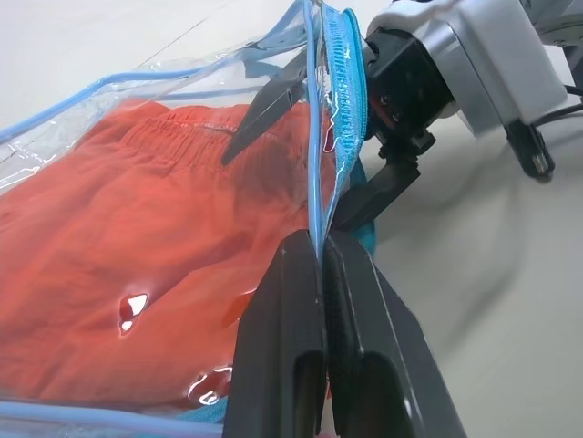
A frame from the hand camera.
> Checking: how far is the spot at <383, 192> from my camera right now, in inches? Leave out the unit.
6.5
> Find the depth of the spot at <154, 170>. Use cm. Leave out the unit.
17.9
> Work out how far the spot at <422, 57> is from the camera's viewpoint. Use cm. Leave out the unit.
13.6
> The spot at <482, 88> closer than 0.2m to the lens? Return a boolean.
true
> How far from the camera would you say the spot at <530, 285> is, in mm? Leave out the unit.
196
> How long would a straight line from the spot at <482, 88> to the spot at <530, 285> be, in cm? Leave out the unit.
12.4
